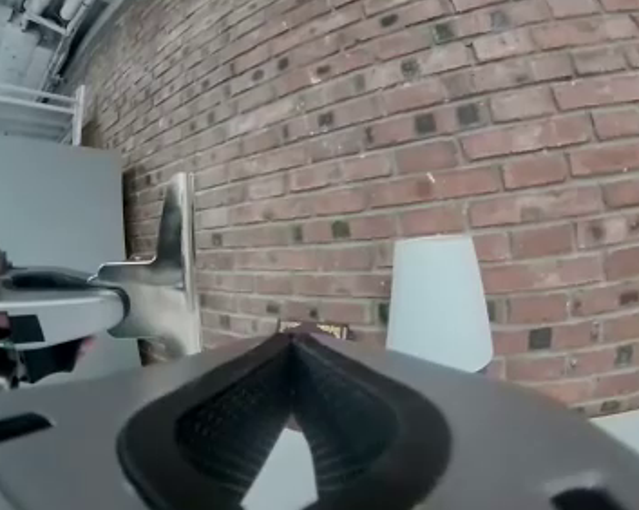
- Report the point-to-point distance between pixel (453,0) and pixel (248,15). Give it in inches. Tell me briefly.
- The actual distance between pixel (453,0) and pixel (248,15) is close to 21.4 inches.
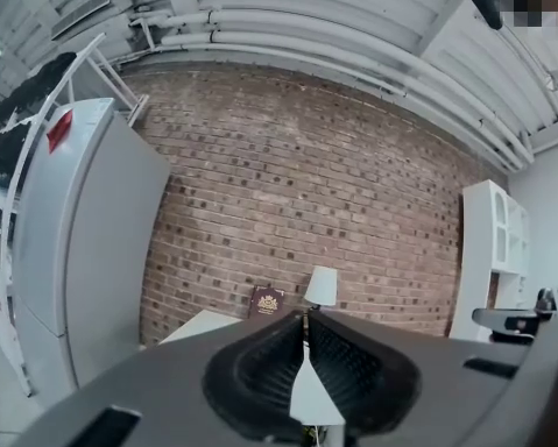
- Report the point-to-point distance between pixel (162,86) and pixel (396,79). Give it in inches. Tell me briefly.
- The actual distance between pixel (162,86) and pixel (396,79) is close to 73.4 inches.
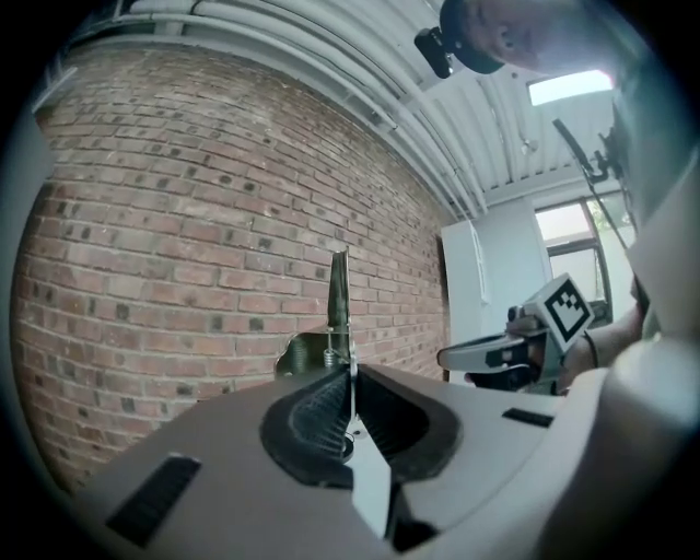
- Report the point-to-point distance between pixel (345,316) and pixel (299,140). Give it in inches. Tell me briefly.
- The actual distance between pixel (345,316) and pixel (299,140) is close to 31.9 inches.
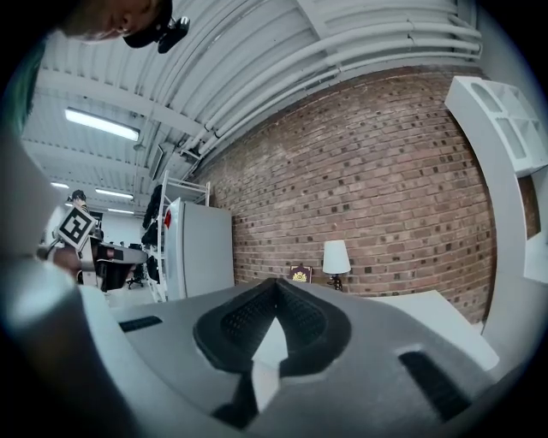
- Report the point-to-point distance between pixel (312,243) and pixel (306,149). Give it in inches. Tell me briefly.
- The actual distance between pixel (312,243) and pixel (306,149) is close to 29.6 inches.
